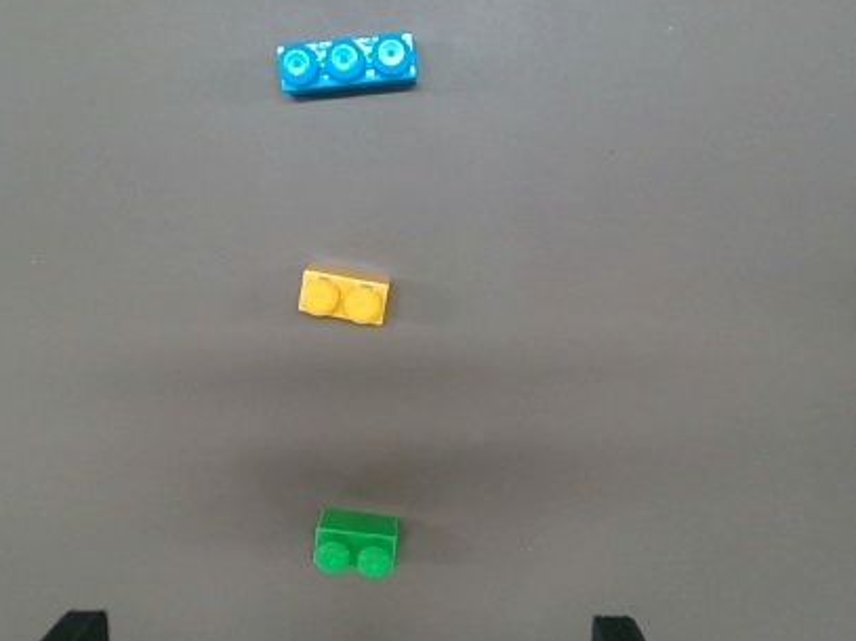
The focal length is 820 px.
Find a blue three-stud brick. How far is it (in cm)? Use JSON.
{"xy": [348, 64], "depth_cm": 55.3}
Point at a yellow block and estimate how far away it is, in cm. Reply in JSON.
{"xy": [348, 295], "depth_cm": 59.3}
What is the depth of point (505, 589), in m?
0.681
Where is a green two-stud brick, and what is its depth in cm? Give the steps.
Location: (354, 543)
Opposite edges: (313, 538), (397, 549)
Size in the image = sqrt((397 - 313)^2 + (549 - 538)^2) = 85 px
Real size ≈ 6.5 cm
Depth = focal length * real size / size in the image = 820 * 6.5 / 85 = 62.7 cm
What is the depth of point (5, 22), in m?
0.589
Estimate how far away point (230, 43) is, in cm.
59.1
